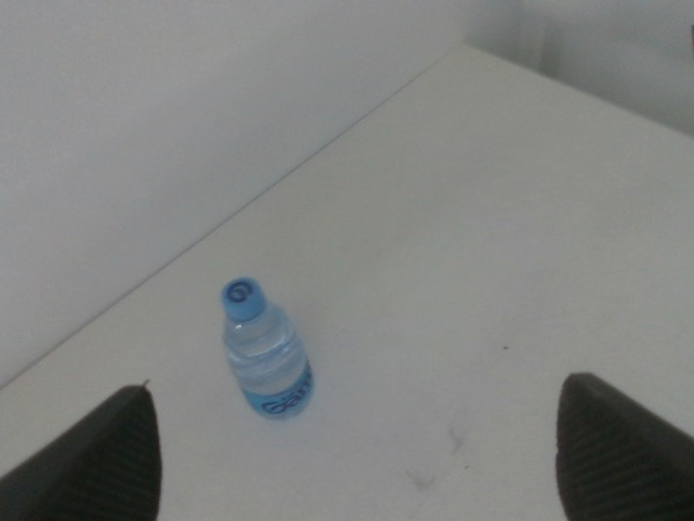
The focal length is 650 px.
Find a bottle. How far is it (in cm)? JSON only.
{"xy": [266, 355], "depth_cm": 51.5}
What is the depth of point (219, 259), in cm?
75.1
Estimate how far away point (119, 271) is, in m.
0.703
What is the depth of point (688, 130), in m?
0.915
